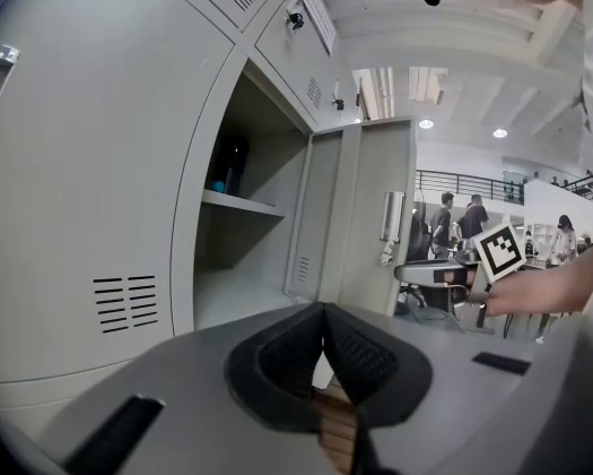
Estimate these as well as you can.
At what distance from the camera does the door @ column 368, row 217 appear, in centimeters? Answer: Roughly 32.4 cm.
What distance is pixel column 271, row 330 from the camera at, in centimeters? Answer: Roughly 7.3 cm.
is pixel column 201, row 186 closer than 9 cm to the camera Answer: No.
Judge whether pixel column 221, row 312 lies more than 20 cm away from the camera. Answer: Yes.
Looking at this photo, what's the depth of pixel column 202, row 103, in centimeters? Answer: Roughly 16.1 cm.
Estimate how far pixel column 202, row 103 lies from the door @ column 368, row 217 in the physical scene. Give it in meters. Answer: Roughly 0.333 m.
